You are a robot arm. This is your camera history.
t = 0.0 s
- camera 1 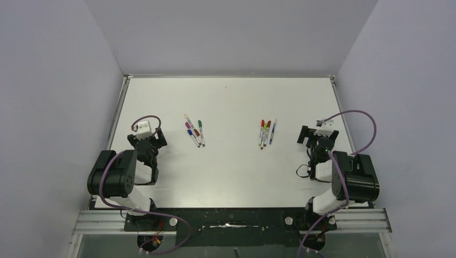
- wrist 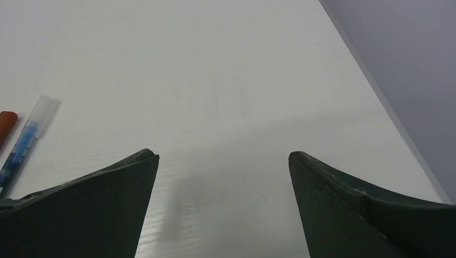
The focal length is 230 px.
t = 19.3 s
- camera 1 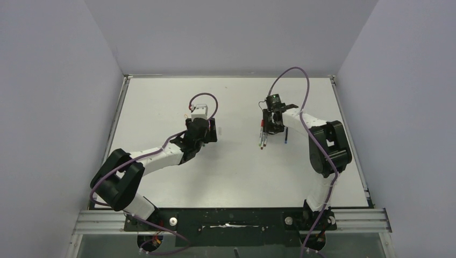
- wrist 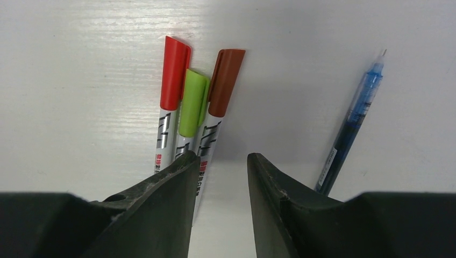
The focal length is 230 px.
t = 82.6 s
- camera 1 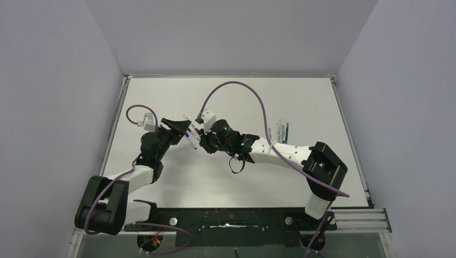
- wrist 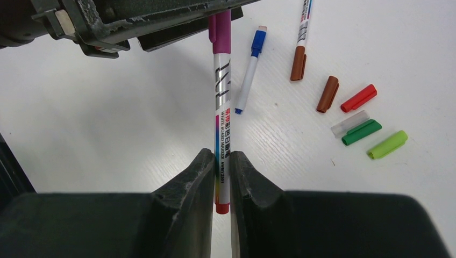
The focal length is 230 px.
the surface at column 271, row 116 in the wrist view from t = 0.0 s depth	23.4 cm.
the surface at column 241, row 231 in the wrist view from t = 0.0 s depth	18.1 cm.
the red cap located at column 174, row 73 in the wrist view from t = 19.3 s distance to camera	13.3 cm.
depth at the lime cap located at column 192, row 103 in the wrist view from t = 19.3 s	14.1 cm.
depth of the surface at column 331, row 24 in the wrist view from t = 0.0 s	31.5 cm.
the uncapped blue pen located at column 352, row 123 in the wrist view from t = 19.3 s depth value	14.9 cm.
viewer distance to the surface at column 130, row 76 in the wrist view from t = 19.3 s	14.3 cm.
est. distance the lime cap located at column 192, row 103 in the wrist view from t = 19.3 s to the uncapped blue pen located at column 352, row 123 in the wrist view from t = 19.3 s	10.3 cm.
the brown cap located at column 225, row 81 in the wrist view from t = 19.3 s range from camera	13.6 cm.
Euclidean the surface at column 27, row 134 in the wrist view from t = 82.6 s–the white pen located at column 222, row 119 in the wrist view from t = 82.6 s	31.2 cm.
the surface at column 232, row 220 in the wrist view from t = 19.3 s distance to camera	18.7 cm.
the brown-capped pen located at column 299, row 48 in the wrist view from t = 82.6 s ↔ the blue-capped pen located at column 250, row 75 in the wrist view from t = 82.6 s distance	6.4 cm.
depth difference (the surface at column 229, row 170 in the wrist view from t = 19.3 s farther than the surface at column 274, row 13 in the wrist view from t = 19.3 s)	3.8 cm.
